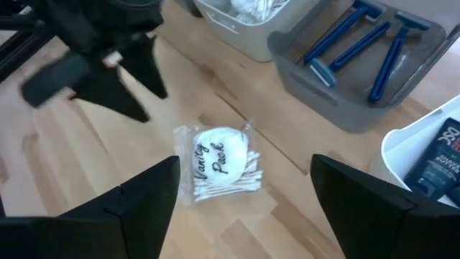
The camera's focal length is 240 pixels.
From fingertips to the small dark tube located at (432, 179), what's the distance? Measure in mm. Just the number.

198

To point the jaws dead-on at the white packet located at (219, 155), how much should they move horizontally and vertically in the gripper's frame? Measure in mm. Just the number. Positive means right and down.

[-22, 69]

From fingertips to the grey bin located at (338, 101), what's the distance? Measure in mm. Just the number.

145

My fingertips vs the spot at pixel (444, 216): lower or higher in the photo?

higher

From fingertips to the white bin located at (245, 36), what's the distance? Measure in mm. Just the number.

217

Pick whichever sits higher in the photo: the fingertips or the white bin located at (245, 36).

the white bin located at (245, 36)

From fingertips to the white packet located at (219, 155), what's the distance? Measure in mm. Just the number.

164

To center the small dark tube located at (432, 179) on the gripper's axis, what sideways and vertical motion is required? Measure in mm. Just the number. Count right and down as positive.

[170, 59]

